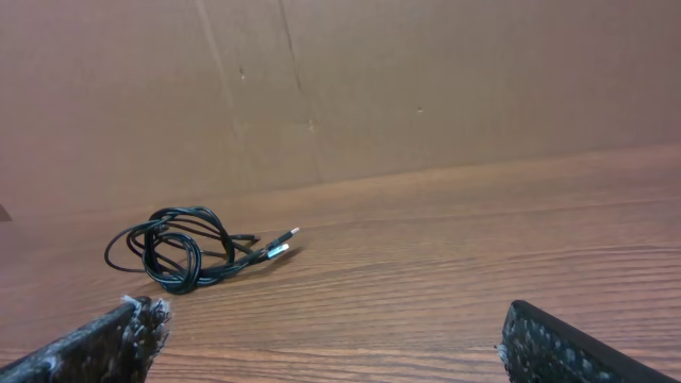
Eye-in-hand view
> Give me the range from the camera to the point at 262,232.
approximately 21.1 inches
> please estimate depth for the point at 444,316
approximately 12.5 inches
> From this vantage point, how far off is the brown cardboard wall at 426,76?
approximately 21.7 inches
